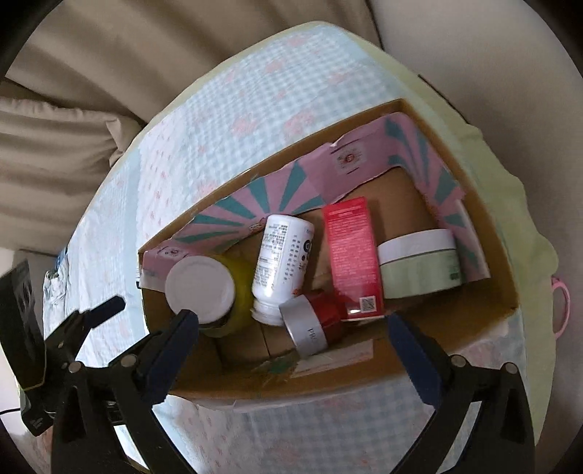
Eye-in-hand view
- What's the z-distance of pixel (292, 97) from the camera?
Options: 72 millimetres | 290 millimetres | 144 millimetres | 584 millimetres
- 290 millimetres
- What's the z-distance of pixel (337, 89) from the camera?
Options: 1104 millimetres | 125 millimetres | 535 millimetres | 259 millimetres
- 259 millimetres
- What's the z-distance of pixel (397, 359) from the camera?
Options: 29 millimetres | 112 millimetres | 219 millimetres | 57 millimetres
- 112 millimetres
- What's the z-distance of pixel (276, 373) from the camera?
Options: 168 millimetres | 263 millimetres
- 168 millimetres
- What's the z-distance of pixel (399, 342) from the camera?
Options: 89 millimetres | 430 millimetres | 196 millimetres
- 89 millimetres
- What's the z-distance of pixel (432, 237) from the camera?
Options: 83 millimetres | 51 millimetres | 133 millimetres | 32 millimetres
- 133 millimetres
